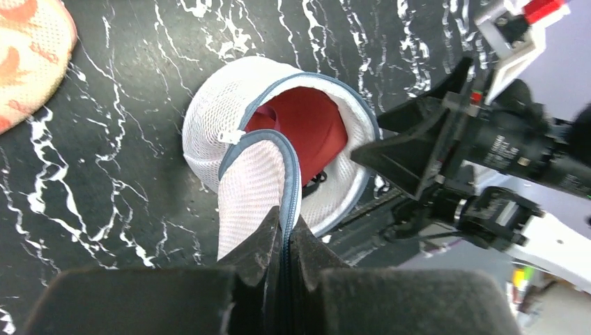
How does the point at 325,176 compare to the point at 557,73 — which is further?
the point at 557,73

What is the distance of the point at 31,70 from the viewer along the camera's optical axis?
0.25 m

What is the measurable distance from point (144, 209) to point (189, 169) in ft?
0.22

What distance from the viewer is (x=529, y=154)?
0.788 ft

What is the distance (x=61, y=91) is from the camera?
0.28 m

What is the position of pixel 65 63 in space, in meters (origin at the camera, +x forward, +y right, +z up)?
(0.261, -0.197, 0.094)

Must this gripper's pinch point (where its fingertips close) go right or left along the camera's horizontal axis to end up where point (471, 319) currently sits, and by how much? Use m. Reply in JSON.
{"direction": "right", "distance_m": 0.020}

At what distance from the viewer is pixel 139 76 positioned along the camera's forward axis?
305mm

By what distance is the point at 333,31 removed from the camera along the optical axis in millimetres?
387

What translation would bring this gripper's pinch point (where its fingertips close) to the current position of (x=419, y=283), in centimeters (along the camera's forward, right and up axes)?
(-11.7, 1.6, 0.7)

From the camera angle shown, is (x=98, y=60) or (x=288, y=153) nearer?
(x=288, y=153)

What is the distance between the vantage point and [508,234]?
0.40 m

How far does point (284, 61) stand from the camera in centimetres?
36.8

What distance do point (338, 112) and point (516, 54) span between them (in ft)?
0.46

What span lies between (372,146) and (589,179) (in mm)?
165

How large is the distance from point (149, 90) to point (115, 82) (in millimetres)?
32

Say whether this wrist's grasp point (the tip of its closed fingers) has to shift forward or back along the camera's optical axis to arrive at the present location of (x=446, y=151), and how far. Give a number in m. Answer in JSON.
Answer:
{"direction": "forward", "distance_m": 0.095}

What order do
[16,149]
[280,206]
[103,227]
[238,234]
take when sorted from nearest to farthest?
1. [280,206]
2. [238,234]
3. [16,149]
4. [103,227]

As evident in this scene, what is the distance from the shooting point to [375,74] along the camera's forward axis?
42.9 cm

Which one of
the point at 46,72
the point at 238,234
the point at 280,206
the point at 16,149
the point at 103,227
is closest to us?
the point at 280,206

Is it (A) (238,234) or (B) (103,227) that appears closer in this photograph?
(A) (238,234)

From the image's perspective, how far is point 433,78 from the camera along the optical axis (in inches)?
18.81

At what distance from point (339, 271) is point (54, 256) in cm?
37.7

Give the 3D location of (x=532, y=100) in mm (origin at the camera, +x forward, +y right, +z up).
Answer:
(246, 200, 57)

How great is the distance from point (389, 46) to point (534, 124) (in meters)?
0.24

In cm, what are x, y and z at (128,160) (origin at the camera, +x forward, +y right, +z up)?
(31.8, -17.1, 1.0)

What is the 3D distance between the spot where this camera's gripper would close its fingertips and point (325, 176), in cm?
19.2
